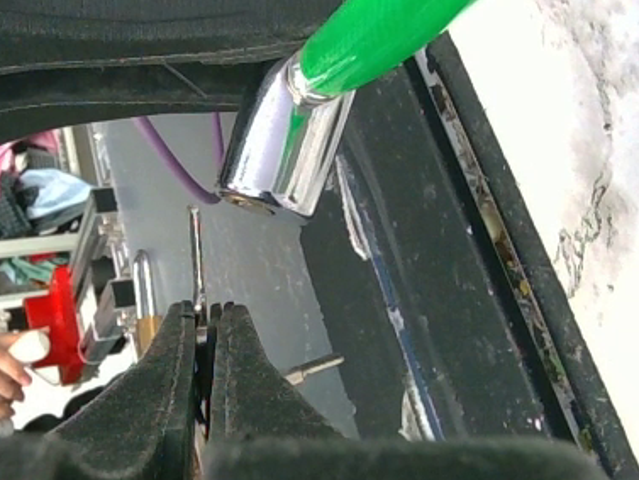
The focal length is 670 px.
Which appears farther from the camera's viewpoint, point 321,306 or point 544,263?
point 321,306

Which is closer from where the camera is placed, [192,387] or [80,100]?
[192,387]

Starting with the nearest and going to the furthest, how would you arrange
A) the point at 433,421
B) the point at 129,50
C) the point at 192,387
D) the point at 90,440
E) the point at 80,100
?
the point at 90,440 < the point at 192,387 < the point at 129,50 < the point at 80,100 < the point at 433,421

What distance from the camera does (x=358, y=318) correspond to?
13.24 inches

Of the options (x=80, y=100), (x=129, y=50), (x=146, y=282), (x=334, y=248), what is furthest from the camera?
(x=146, y=282)

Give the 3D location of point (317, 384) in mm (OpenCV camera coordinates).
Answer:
(-2, 81, 379)

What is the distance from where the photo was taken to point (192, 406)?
89mm

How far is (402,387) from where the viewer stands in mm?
312

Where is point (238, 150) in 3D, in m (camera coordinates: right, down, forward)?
(-0.016, -0.018, 0.130)

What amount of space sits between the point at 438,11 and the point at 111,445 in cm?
6.2

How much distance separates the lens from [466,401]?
280 millimetres

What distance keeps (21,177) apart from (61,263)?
0.986ft

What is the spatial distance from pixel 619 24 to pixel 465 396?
152mm

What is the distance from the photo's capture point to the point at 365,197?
1.056 ft

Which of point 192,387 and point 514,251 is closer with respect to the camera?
point 192,387

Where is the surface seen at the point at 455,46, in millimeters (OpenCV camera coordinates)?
(52, -75, 263)

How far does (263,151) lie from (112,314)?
0.66 meters

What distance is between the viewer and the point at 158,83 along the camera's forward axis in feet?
0.48

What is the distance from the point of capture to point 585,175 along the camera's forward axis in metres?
0.22

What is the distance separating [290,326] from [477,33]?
21.3cm

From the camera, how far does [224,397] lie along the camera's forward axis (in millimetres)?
89

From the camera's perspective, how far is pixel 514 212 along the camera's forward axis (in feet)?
0.82

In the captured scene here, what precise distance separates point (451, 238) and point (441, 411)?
0.250ft
